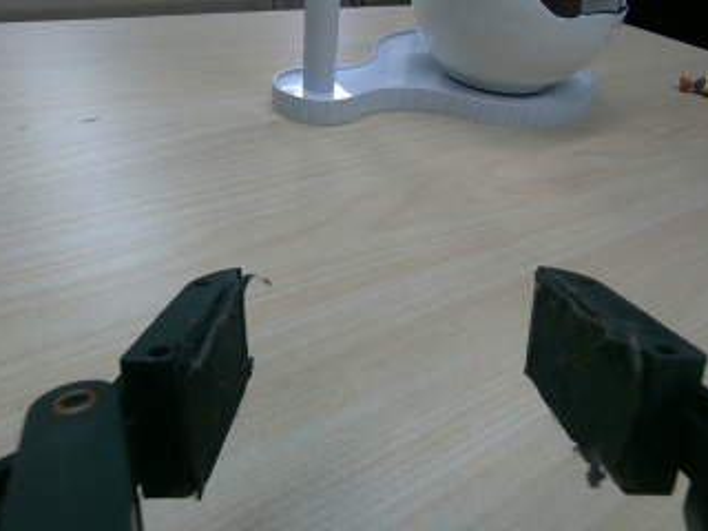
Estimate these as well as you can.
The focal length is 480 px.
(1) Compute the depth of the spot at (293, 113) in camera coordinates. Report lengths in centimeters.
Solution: I'd say 29.0 cm.
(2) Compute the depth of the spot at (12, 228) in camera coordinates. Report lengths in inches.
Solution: Somewhere near 7.5 in.
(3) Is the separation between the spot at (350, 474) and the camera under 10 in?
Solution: Yep
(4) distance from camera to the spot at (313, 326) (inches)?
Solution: 6.6 in or so.
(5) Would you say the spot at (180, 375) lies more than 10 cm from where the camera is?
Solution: Nope
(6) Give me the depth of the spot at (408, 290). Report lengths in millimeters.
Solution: The spot at (408, 290) sits about 188 mm away.
